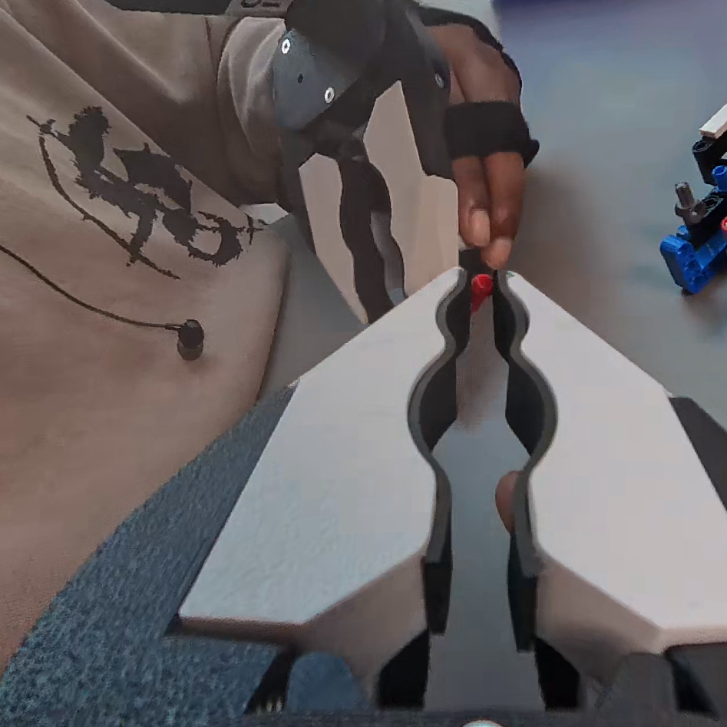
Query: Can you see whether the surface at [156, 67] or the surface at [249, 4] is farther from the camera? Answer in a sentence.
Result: My answer is the surface at [156, 67].
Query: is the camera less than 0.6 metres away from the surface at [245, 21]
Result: Yes
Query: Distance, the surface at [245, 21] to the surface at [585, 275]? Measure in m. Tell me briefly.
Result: Best guess: 0.317 metres.
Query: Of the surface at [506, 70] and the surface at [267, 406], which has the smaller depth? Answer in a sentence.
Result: Pretty sure it's the surface at [267, 406].
